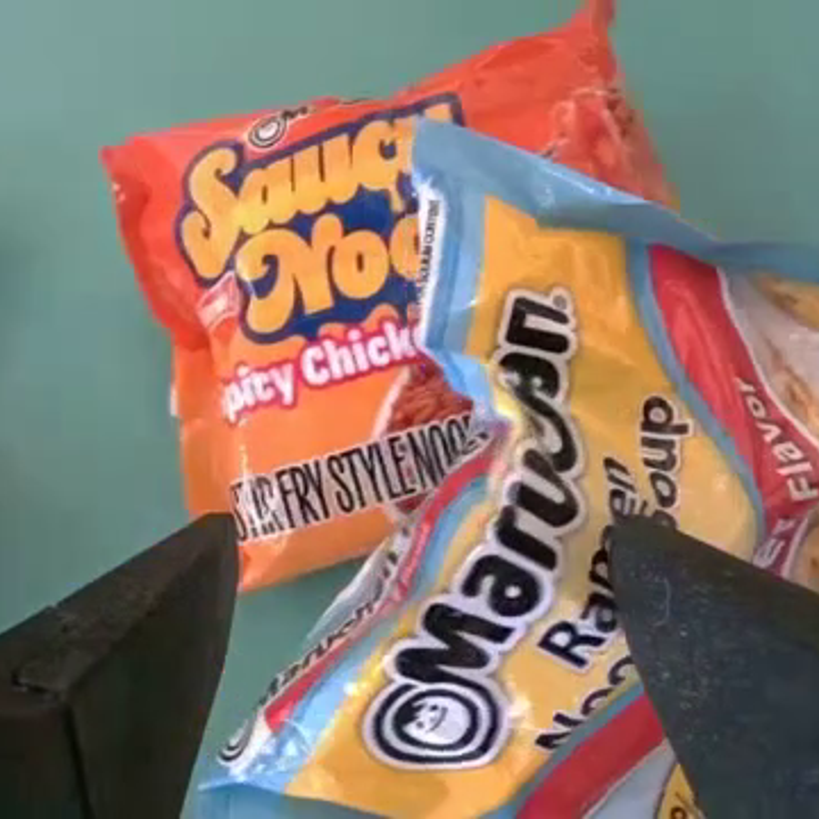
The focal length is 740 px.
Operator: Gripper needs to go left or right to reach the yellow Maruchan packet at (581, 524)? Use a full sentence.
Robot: Relative to the end effector, the yellow Maruchan packet at (581, 524) falls on the right.
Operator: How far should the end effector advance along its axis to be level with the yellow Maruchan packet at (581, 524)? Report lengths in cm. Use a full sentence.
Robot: For the fingertips to be even with the yellow Maruchan packet at (581, 524), the arm must advance 0.7 centimeters.
